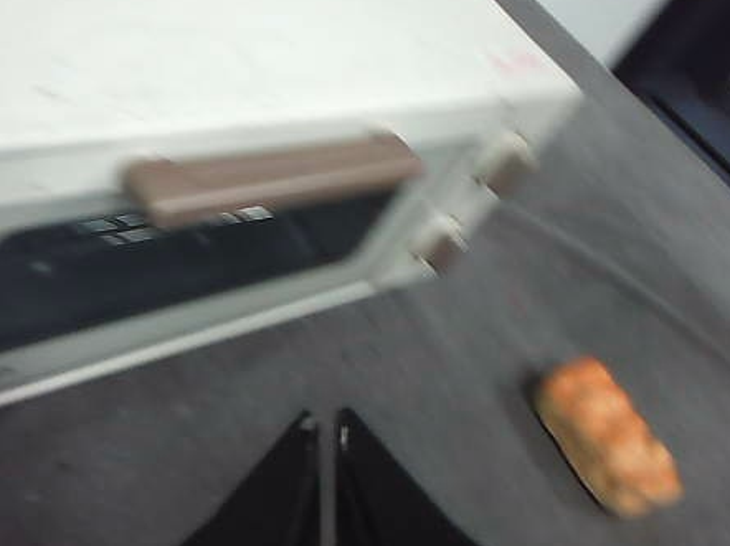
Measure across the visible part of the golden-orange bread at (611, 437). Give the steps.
Physical size ~ 5.6 cm
Endpoints: (573, 466), (639, 417)
Apparent size = sqrt((639 - 573)**2 + (466 - 417)**2) = 82 px
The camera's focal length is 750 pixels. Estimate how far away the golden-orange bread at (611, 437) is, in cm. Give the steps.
Distance = focal length * physical size / apparent size = 750 * 5.6 / 82 = 51.2 cm
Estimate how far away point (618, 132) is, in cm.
90.5
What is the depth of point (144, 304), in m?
0.370
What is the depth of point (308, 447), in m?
0.106
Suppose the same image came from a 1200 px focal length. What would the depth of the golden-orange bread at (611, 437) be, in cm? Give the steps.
Distance = focal length * physical size / apparent size = 1200 * 5.6 / 82 = 82.0 cm
